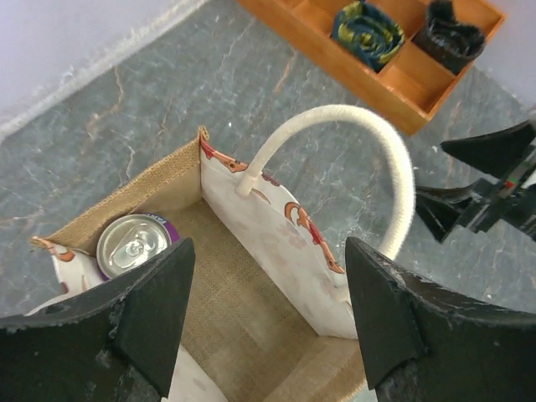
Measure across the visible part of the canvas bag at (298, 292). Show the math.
Real span: about 20.0 cm
Opposite edges: (189, 142), (363, 383)
Span in pixels = sqrt((363 - 189)^2 + (383 - 142)^2) = 297 px
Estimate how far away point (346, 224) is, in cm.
40.3
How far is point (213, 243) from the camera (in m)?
0.36
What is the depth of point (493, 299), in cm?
40.4
